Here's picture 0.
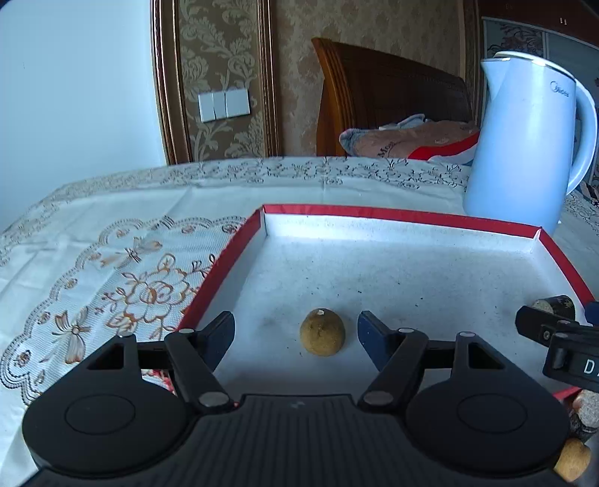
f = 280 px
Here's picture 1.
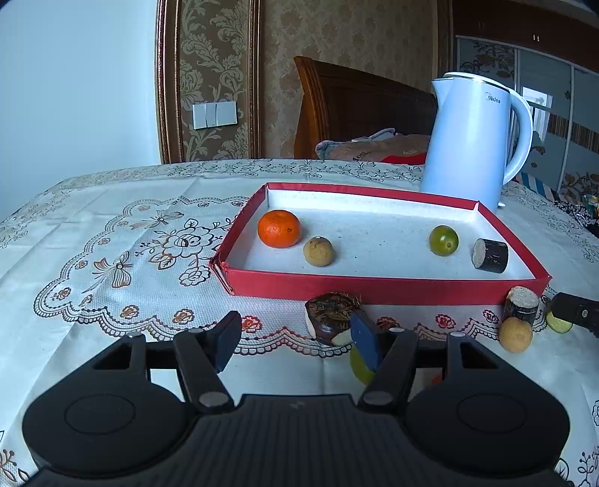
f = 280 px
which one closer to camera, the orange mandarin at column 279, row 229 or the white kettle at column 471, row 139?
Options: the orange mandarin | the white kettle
the orange mandarin

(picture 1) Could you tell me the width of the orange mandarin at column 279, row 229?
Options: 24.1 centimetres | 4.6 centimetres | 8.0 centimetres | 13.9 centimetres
4.6 centimetres

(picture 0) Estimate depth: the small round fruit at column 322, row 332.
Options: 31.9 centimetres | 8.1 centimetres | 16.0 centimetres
16.0 centimetres

